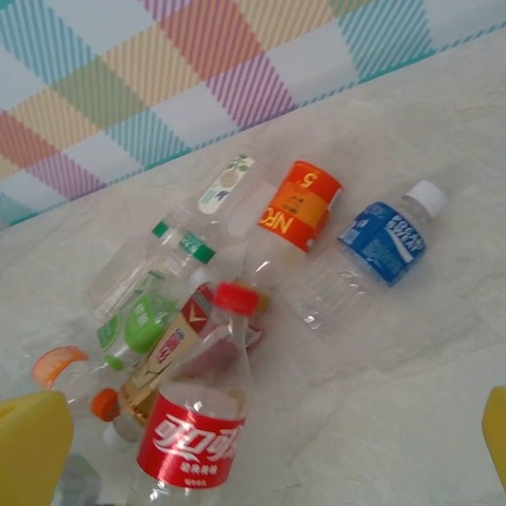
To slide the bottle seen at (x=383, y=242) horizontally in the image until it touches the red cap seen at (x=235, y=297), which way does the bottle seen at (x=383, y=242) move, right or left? Left.
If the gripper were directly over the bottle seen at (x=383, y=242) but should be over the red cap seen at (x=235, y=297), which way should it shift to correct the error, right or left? Left.
